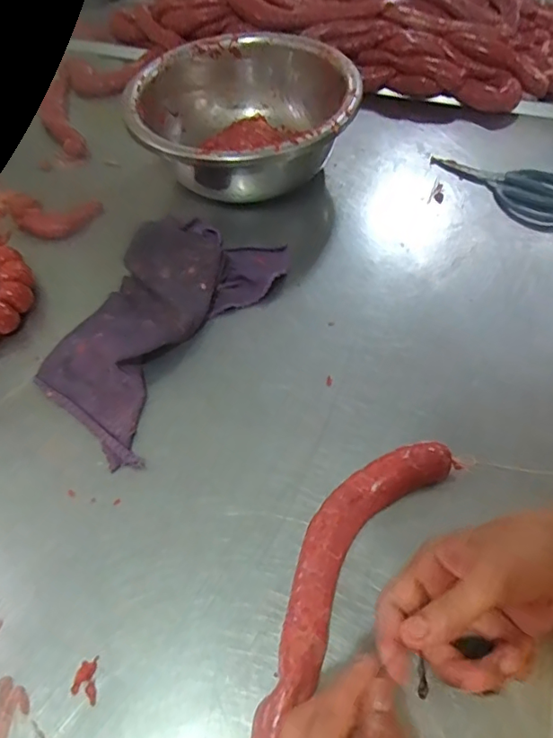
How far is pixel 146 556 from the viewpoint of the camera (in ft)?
1.411

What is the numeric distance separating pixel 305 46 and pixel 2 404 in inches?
23.31

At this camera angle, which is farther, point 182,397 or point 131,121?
point 131,121

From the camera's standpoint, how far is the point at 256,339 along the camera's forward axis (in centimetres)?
54.6

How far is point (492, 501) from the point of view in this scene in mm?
435

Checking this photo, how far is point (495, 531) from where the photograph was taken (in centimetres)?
31.1

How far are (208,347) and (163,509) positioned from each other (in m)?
0.175

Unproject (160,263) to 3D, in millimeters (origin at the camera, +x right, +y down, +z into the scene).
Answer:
(-130, -118, 582)

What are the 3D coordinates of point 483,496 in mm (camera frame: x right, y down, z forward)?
(174, 107, 437)

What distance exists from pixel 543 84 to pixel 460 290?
0.437m

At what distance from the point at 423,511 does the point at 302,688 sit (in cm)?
16.9

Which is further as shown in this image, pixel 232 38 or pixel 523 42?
pixel 523 42

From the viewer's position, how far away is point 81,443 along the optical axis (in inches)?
19.47

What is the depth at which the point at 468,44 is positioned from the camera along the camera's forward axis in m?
0.754

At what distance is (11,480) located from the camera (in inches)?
18.76

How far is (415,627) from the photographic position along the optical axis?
11.32 inches

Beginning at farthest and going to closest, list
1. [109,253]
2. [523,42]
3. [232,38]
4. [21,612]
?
[523,42] → [232,38] → [109,253] → [21,612]

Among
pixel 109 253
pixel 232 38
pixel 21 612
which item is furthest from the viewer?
pixel 232 38

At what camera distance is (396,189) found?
2.252 feet

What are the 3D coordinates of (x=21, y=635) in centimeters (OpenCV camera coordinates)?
(-19.7, 20.6, 40.2)

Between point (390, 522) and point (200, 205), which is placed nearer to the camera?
point (390, 522)

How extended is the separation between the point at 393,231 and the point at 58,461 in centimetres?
45.5

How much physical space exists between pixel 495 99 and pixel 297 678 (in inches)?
31.13
